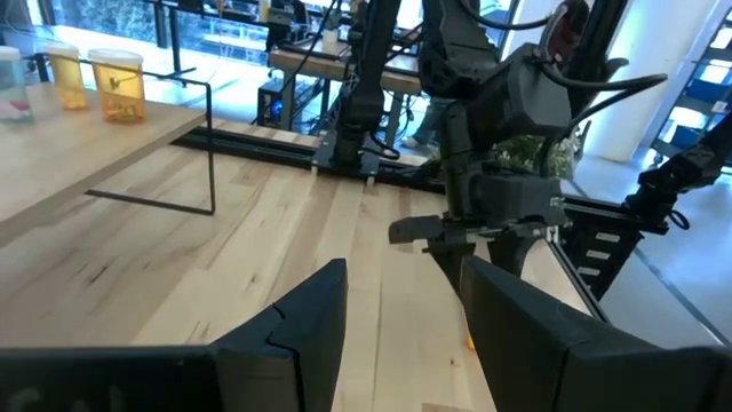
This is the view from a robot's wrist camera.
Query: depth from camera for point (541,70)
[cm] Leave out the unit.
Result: 29.9
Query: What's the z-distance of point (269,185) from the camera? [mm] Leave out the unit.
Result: 625
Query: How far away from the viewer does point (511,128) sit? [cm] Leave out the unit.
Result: 30.7
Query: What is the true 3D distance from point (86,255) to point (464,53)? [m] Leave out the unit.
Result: 0.463
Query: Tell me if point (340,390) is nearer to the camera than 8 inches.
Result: no
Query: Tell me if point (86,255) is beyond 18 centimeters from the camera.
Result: yes
